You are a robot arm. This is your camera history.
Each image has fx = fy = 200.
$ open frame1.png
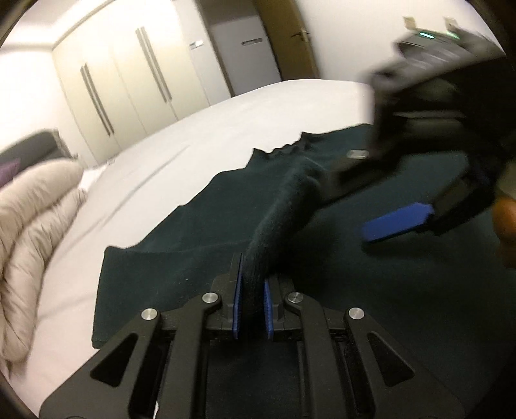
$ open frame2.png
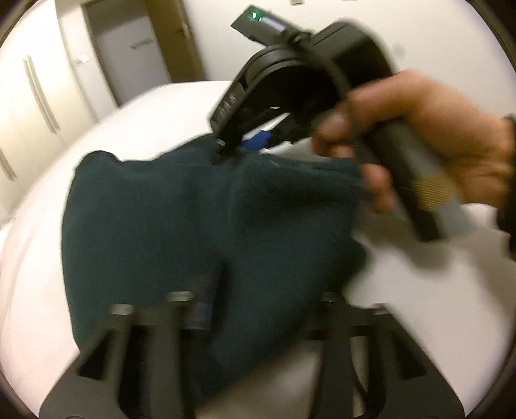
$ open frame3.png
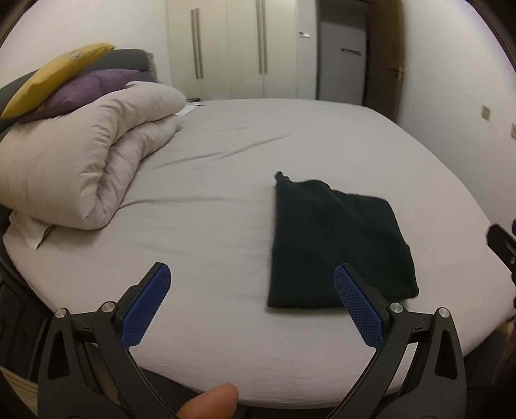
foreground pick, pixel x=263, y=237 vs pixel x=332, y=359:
Pixel x=332, y=359.
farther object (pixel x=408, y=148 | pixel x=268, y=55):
Pixel x=268, y=55.
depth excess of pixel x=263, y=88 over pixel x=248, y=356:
166.6 centimetres.
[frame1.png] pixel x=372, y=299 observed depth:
11.3 centimetres.
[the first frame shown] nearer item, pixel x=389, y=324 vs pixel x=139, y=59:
Pixel x=389, y=324.
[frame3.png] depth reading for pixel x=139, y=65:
102.7 centimetres.
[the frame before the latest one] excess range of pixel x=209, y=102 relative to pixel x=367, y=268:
27.6 centimetres.
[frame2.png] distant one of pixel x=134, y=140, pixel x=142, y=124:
Pixel x=142, y=124.
